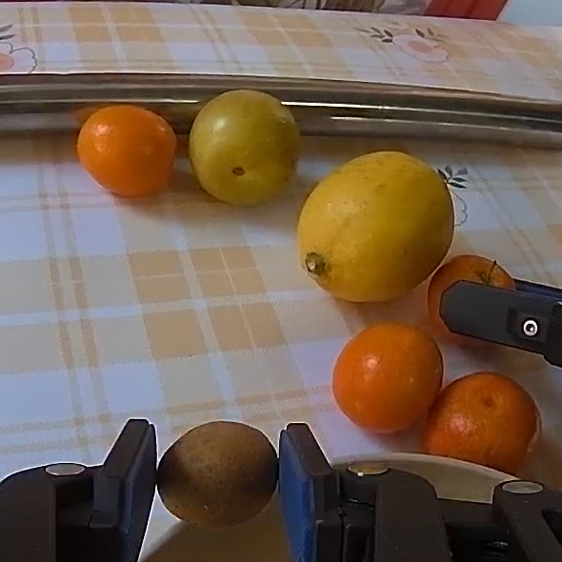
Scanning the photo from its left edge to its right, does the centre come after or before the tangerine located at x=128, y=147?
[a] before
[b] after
[b]
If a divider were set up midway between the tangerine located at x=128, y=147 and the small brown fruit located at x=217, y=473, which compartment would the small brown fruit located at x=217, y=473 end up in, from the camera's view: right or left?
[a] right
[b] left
[a]
